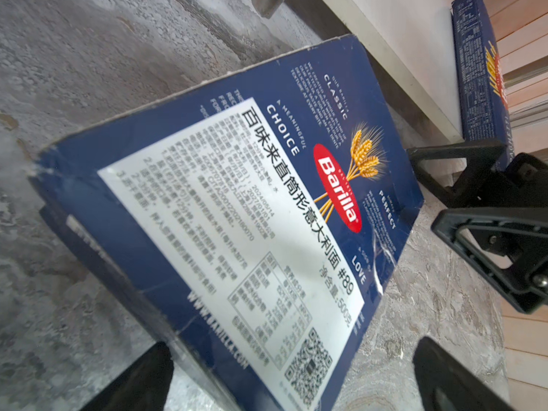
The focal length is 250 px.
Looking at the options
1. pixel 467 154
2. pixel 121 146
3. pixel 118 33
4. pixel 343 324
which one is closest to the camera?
pixel 121 146

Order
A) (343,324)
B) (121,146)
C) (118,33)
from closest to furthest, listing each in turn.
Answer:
(121,146), (343,324), (118,33)

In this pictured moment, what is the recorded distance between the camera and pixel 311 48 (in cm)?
13.8

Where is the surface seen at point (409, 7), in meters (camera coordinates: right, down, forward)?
(0.141, -0.192, 0.249)

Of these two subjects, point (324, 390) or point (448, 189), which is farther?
point (448, 189)

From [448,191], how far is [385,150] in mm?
82

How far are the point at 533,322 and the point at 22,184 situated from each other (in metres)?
0.88

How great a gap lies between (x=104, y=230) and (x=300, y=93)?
104 millimetres

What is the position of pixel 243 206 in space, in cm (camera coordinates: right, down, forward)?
(-1.1, 0.1, 9.7)

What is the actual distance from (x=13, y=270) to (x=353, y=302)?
15.4 cm

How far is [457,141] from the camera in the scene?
31.4 cm

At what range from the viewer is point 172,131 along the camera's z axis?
85 millimetres

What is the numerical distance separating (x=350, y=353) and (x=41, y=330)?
140 mm

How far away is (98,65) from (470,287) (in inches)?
22.94

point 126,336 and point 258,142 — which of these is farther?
point 126,336

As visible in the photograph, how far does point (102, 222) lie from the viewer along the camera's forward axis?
2.72 inches

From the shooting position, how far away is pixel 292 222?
112 millimetres

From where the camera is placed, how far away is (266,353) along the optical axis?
0.09 metres

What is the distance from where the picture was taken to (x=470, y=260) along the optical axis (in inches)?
5.96

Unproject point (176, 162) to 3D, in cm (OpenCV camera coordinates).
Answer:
(-3.1, -1.3, 8.4)

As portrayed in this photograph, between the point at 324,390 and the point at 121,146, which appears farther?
the point at 324,390

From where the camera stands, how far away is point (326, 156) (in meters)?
0.14

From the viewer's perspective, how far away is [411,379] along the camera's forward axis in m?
0.28
